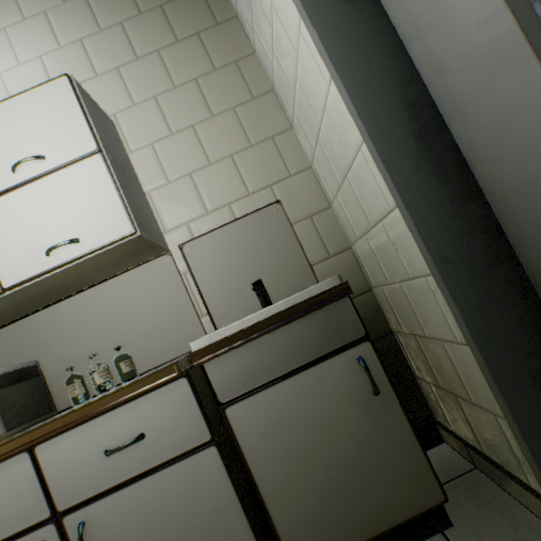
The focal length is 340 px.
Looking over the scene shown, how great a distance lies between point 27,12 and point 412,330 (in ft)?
9.05

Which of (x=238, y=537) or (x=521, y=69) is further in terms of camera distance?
(x=238, y=537)

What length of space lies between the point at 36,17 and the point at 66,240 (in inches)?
61.7

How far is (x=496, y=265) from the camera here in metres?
1.02

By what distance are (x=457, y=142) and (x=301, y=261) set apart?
0.95 meters

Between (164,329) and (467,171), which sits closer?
(467,171)

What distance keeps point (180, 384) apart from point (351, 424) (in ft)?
2.05

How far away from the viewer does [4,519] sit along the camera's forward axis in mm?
1191

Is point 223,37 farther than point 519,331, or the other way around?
point 223,37

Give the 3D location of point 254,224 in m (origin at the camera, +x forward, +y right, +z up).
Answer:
(1.86, -0.08, 0.25)

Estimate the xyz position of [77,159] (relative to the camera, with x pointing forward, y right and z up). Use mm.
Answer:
(1498, -828, 476)

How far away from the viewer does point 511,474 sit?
1.16 metres

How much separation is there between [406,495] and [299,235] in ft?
4.06

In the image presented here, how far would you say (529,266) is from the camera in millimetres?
990

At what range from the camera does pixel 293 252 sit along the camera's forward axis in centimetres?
184

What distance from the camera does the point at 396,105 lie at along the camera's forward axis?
1085 millimetres

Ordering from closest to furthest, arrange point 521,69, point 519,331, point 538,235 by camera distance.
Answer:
point 521,69 → point 538,235 → point 519,331

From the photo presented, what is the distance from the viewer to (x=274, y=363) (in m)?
1.22

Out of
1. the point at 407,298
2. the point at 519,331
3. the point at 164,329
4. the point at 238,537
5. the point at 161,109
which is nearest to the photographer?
the point at 519,331

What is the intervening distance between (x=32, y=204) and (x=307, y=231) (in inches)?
50.1

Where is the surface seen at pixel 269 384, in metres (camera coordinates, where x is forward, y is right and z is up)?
(1.23, 0.00, -0.41)

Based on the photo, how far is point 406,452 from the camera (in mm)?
1188

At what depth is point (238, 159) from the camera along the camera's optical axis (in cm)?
192
